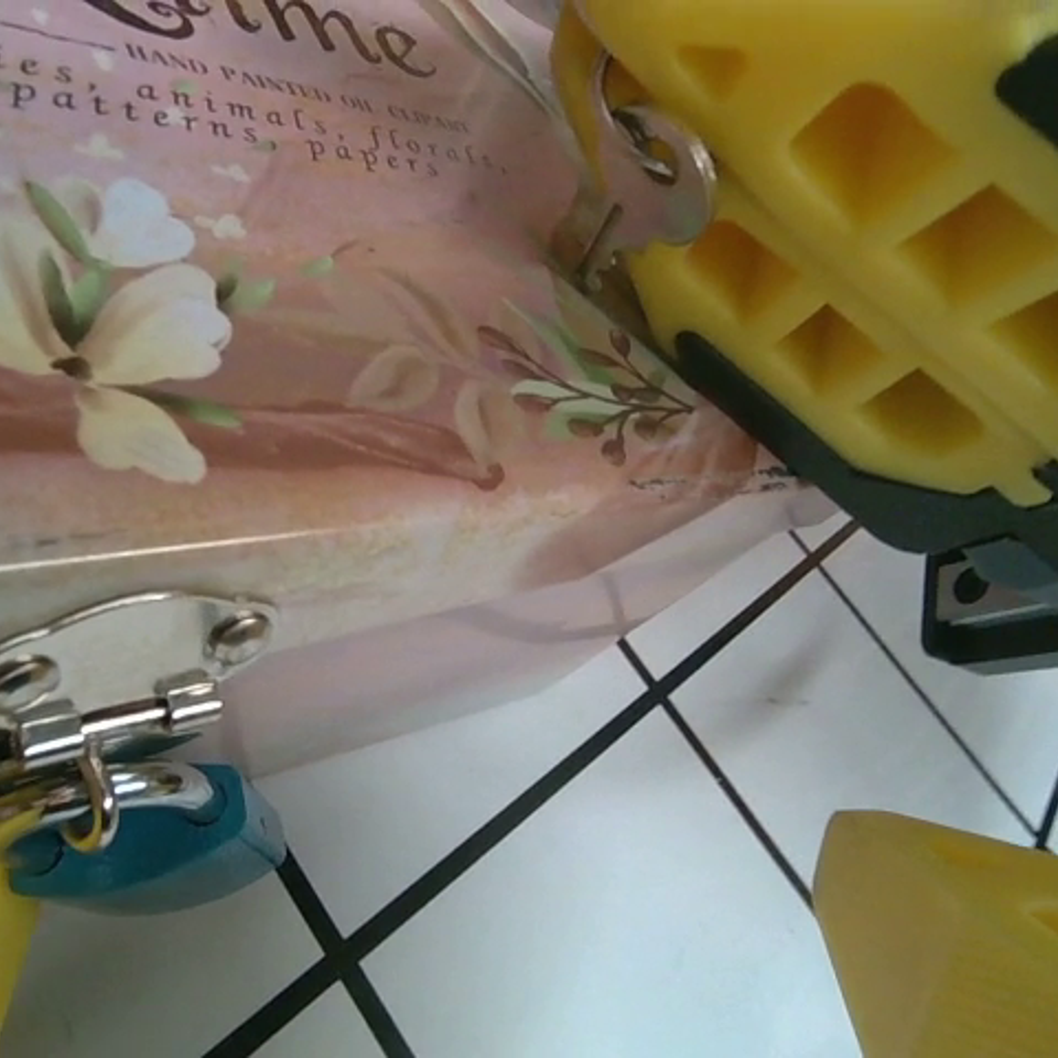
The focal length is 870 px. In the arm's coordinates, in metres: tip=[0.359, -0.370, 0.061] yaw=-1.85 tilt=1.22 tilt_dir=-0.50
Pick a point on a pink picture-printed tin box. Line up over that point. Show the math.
Pink picture-printed tin box: pixel (113, 298)
Where the gripper would land: (250, 957)
Error right in the image ≈ -0.048 m
Error up in the image ≈ 0.024 m
Image right, in the arm's axes = (cos(yaw), sin(yaw)) = (cos(-1.85), sin(-1.85)) = (-0.276, -0.961)
Image up, in the arm's axes = (-sin(yaw), cos(yaw)) = (0.961, -0.276)
Move = error right × image right + error up × image up = -0.048 × (-0.276, -0.961) + 0.024 × (0.961, -0.276) = (0.036, 0.040) m
New position = tip + move = (0.359, -0.370) + (0.036, 0.040) = (0.395, -0.330) m
Length of the move = √(0.036² + 0.040²) = 0.054 m
Lined up before moving (within 0.02 m)? 0.054 ≥ 0.02, so no
